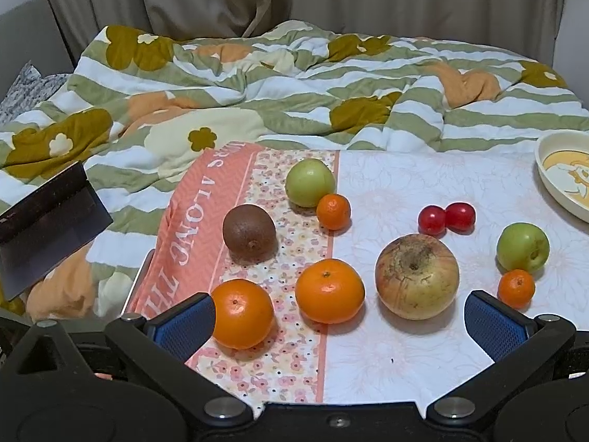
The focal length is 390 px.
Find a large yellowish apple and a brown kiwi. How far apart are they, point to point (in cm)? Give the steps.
Large yellowish apple: at (417, 271), depth ≈ 30.5 cm
Brown kiwi: at (249, 230), depth ≈ 36.1 cm
Offset across the image ≈ 15.0 cm
Depth offset = 36.1 - 30.5 = 5.6 cm
Straight-line distance = √(offset across the image² + depth offset²) = √(15.0² + 5.6²) = 16.0 cm
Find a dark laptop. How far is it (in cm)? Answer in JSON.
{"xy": [60, 216], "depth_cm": 69.8}
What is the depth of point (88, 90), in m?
0.947
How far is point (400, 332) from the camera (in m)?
0.320
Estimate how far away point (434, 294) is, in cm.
29.1
